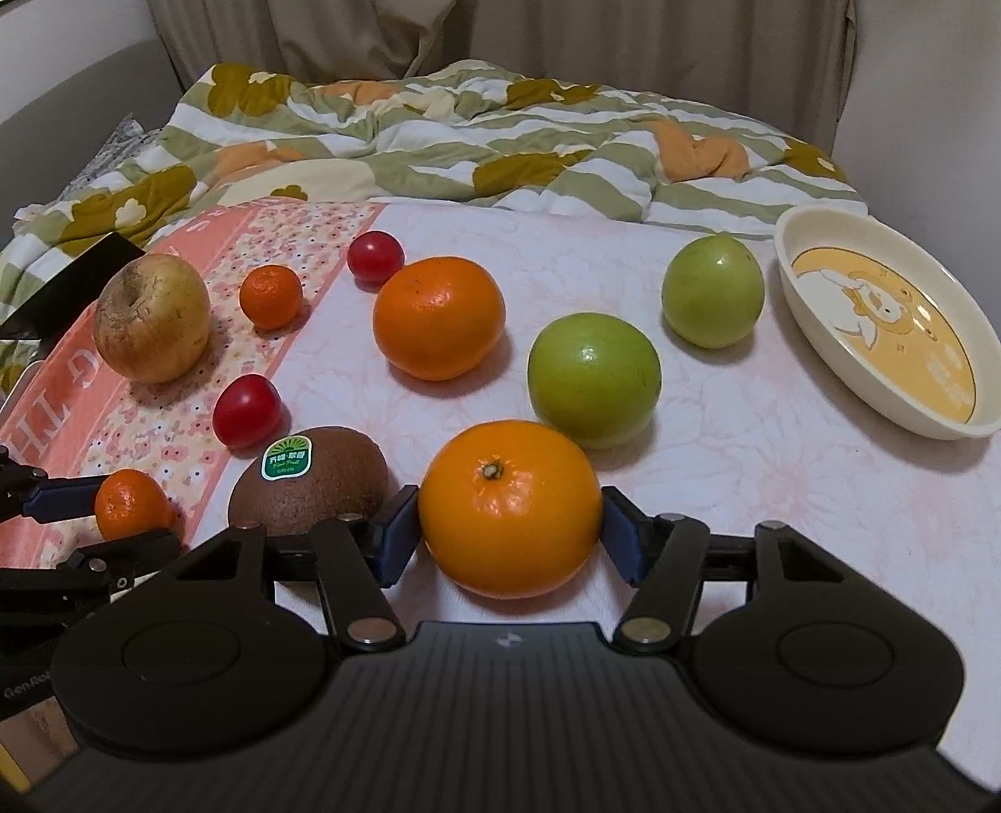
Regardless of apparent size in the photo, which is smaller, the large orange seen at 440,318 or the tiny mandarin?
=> tiny mandarin
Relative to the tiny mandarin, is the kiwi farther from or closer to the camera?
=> closer
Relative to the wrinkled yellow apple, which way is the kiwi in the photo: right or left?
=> right
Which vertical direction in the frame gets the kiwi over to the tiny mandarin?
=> up
